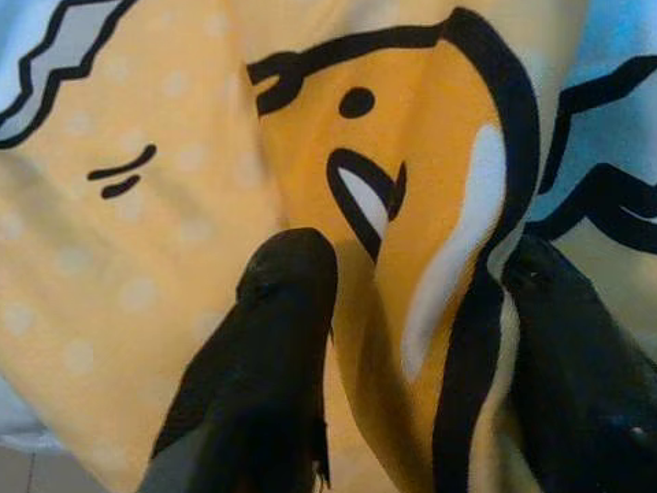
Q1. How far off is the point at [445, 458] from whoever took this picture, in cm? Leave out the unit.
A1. 7.0

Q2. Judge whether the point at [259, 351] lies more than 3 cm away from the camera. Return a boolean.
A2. true

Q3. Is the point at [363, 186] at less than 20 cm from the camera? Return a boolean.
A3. true

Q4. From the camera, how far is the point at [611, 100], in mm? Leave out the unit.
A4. 132

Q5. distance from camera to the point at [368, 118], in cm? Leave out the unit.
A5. 12.2

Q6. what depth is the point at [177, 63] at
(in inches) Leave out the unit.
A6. 7.8

